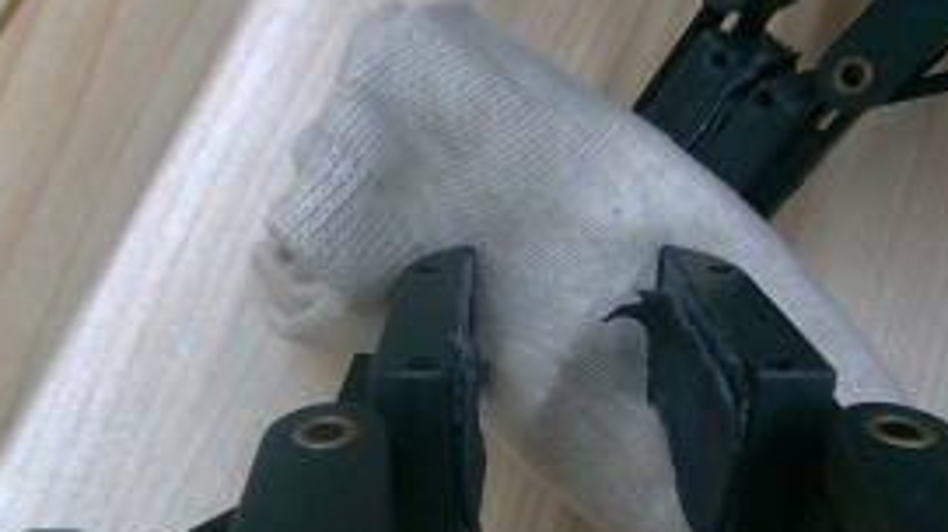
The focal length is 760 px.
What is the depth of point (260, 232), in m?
0.143
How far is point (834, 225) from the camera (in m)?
0.149
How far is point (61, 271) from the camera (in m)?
0.139
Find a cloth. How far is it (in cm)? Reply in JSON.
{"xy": [463, 148], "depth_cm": 8.7}
